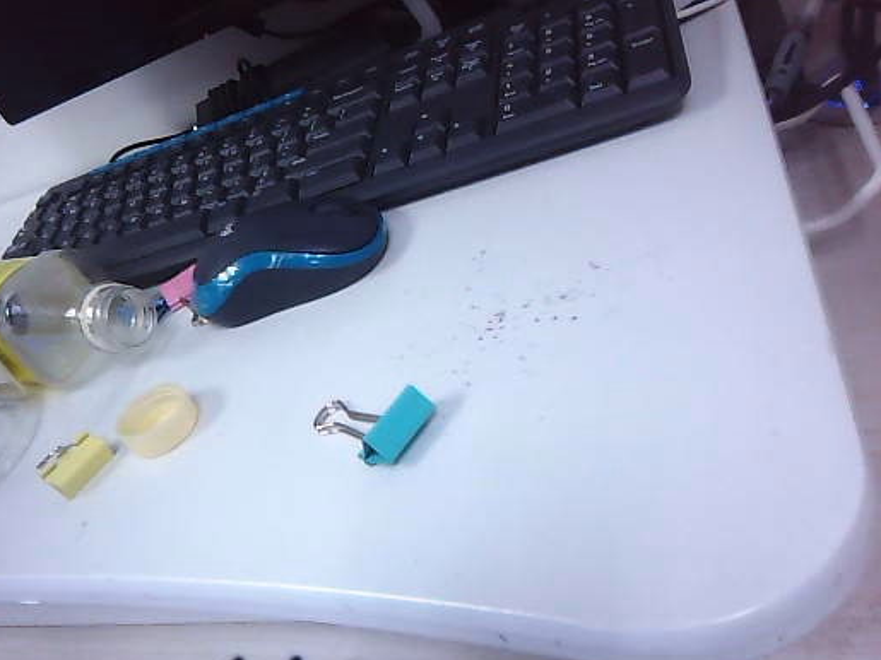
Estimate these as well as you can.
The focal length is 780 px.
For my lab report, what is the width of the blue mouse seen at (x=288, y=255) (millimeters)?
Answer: 46 millimeters
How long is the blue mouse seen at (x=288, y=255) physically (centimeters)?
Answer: 9 centimeters
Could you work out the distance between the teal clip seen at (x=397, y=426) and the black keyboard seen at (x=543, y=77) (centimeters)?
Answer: 21 centimeters
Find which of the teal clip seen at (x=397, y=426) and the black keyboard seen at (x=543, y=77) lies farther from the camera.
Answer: the black keyboard
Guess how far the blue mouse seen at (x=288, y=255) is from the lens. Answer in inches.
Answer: 13 inches
